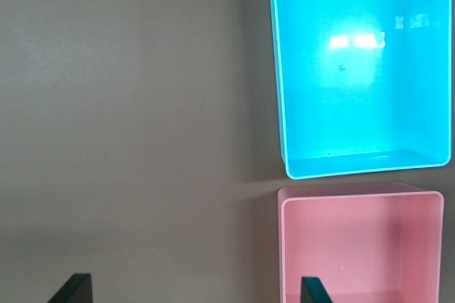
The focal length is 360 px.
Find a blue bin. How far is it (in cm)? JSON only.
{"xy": [362, 4], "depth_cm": 57.9}
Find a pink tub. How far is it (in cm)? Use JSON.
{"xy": [369, 238], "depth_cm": 63.7}
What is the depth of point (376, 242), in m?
0.638
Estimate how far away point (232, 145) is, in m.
0.613
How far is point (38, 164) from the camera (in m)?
0.620
